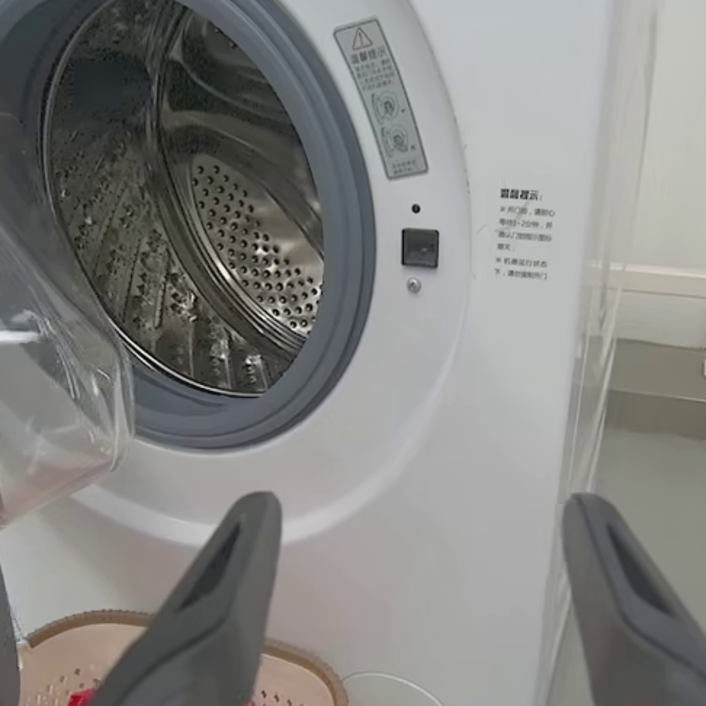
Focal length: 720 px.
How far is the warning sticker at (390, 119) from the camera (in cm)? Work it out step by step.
True size ≈ 8.2 cm
Edges: (355, 23), (411, 174)
Size in pixels = √((411 - 355)² + (174 - 23)²) = 161 px
Depth = focal length × true size / size in pixels = 720 × 8.2 / 161 = 36.7 cm
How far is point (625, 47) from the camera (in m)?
0.350
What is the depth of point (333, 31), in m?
0.377
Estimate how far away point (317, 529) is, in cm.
50.5
